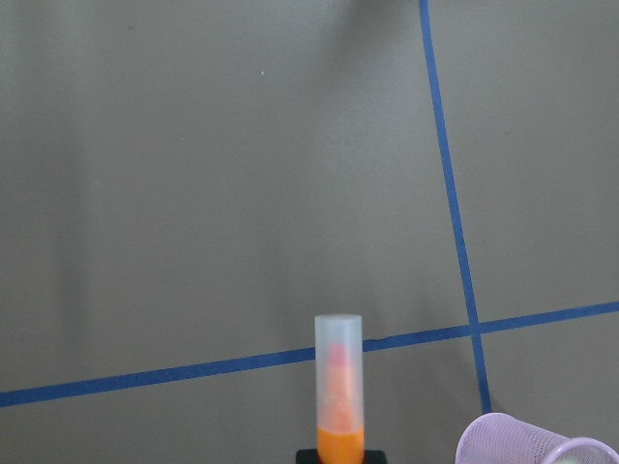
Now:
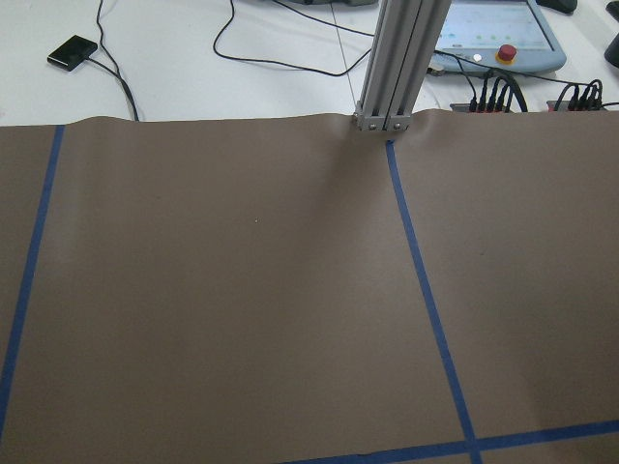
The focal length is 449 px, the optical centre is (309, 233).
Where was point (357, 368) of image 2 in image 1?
[374, 256]
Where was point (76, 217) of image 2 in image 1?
[18, 51]
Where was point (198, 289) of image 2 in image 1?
[196, 160]
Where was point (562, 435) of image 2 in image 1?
[552, 318]
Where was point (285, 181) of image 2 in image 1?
[295, 20]
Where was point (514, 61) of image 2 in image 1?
out of view
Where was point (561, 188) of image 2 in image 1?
[594, 60]
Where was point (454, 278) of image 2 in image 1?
[476, 160]
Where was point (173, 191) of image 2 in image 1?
[149, 22]
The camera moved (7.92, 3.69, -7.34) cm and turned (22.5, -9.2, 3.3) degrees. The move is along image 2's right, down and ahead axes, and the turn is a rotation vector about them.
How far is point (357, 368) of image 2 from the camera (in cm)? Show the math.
Match in image 1: (374, 256)
Lens distortion: small
With the camera's turn undone = (374, 256) rotated by (-22.5, 9.2, -3.3) degrees = (469, 445)
Parallax in x = 469 - 357 = 112 px
Pixels from centre = 469 - 309 = 160 px
Depth = (focal length * move right - pixels from centre * move ahead) / parallax = (449 * 7.92 - 160 * (-7.34)) / 112 = (3556.08 - (-1174.4)) / 112 = 4730.48 / 112 = 42.2 cm
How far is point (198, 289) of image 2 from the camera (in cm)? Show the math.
Match in image 1: (196, 160)
Lens distortion: small
With the camera's turn undone = (196, 160) rotated by (-22.5, 9.2, -3.3) degrees = (271, 343)
Parallax in x = 271 - 198 = 73 px
Pixels from centre = 271 - 309 = -38 px
Depth = (focal length * move right - pixels from centre * move ahead) / parallax = (449 * 7.92 - (-38) * (-7.34)) / 73 = (3556.08 - 278.92) / 73 = 3277.16 / 73 = 44.9 cm
